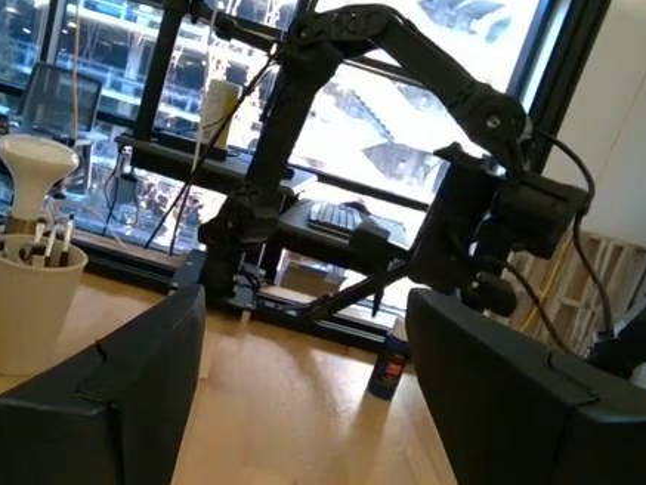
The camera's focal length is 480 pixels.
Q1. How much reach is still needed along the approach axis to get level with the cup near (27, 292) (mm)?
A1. 253 mm

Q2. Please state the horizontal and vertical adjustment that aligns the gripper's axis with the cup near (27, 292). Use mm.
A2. left by 203 mm / down by 132 mm

